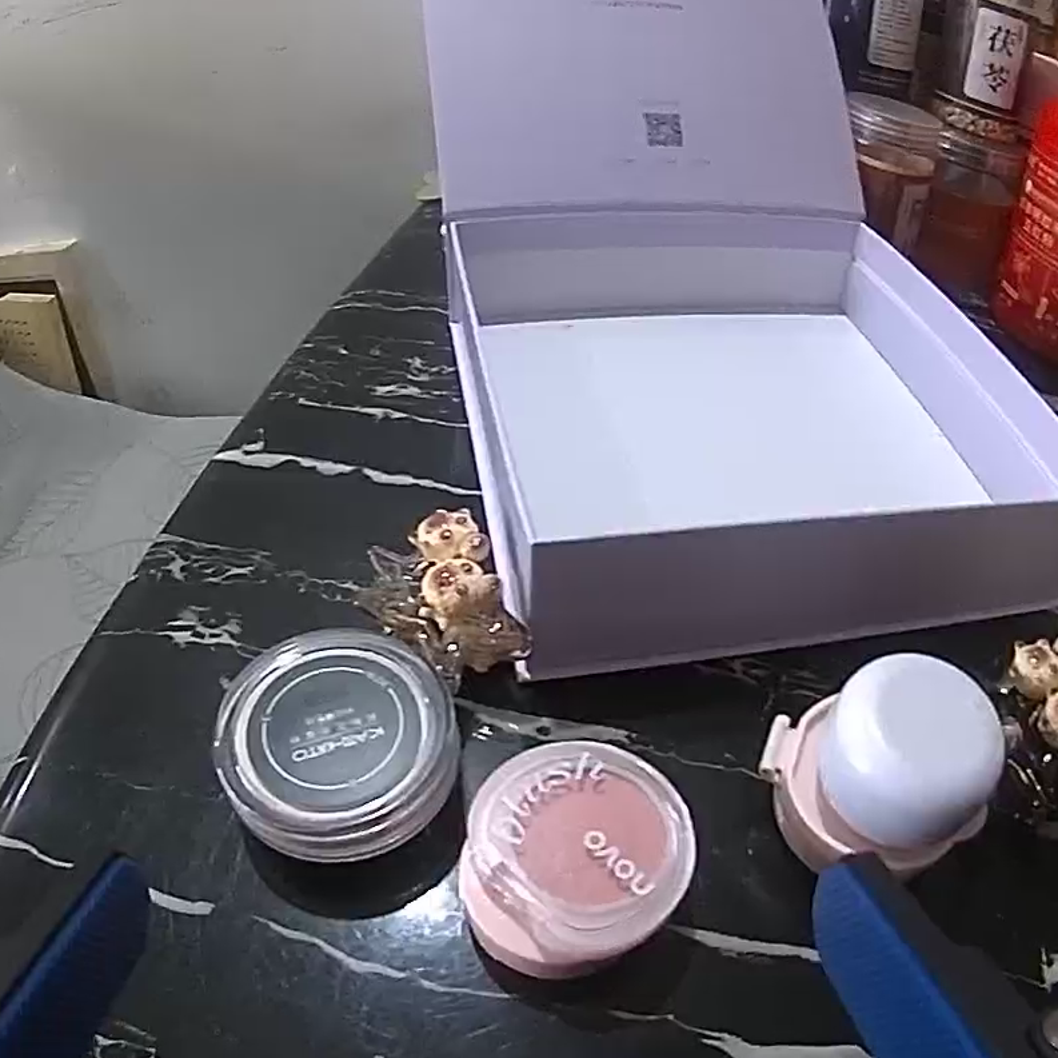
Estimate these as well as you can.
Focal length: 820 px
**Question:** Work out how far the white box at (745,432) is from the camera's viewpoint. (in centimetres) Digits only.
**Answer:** 33.1

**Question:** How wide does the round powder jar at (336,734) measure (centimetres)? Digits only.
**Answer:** 6.4

